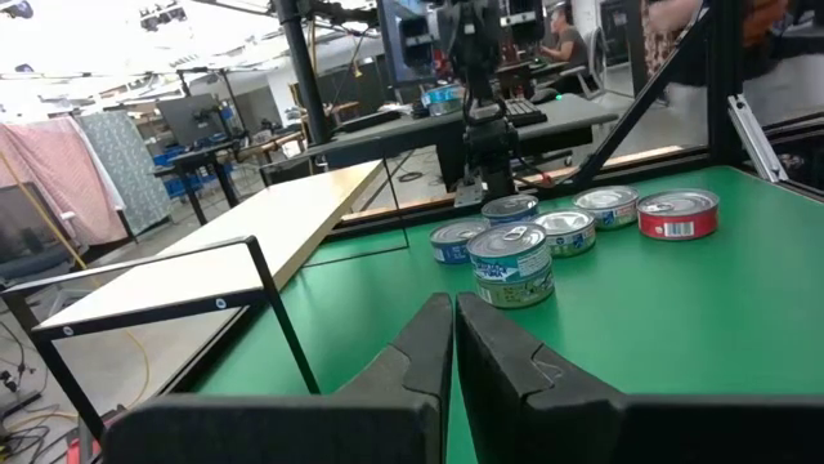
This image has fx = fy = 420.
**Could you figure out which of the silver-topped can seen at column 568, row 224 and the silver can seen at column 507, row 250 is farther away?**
The silver-topped can

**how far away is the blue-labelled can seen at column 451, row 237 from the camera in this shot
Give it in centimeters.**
Approximately 58.5 centimeters

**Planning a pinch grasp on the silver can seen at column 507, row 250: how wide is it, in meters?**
Approximately 0.076 meters

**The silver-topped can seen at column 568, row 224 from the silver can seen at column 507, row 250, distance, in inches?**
Approximately 5.6 inches

